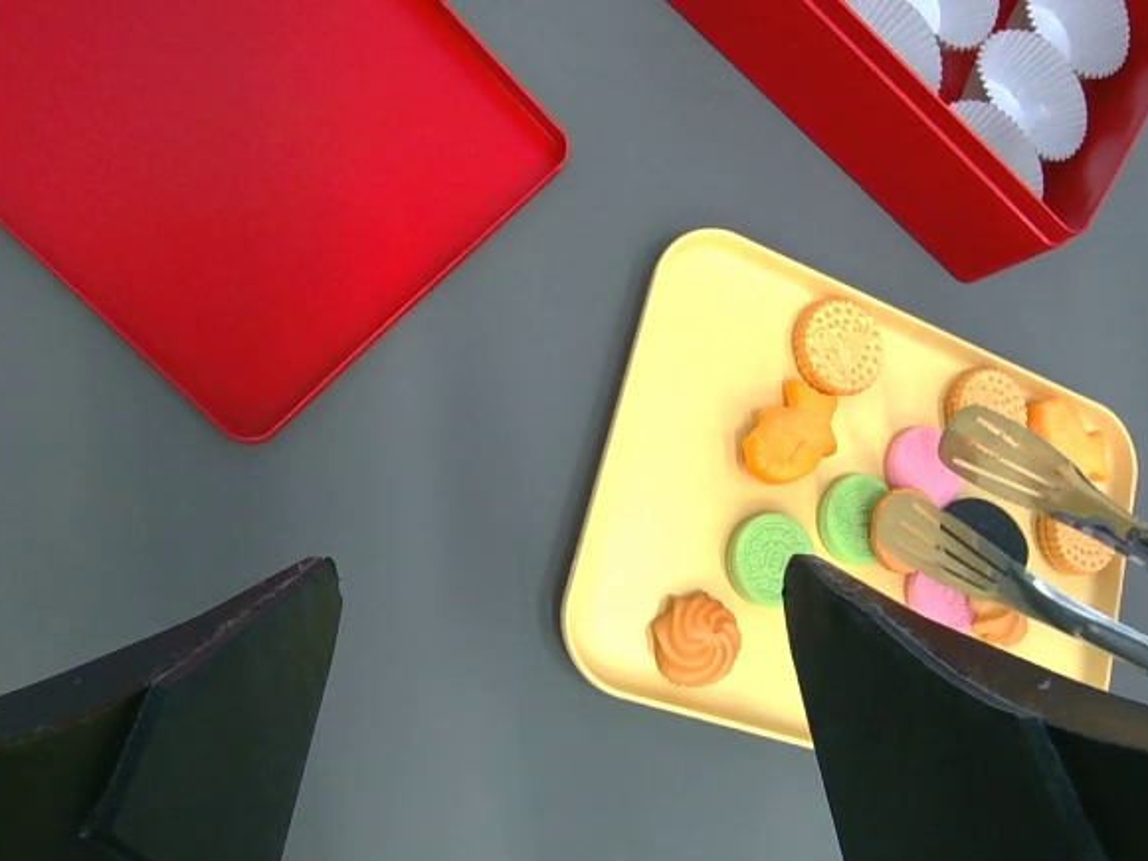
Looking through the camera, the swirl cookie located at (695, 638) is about 0.337 meters away.
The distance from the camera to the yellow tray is 0.367 meters.
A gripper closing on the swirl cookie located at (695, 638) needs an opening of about 0.039 meters.
